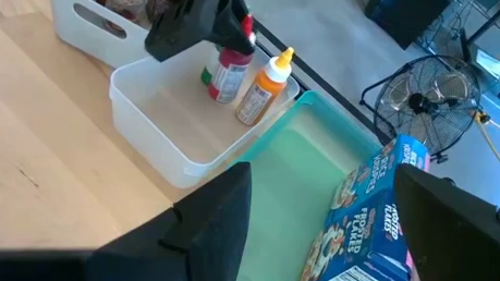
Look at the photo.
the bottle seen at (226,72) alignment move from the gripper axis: 8.8 cm left / 3.6 cm down
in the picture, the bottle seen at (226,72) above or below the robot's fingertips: above
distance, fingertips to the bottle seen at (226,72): 31.2 cm
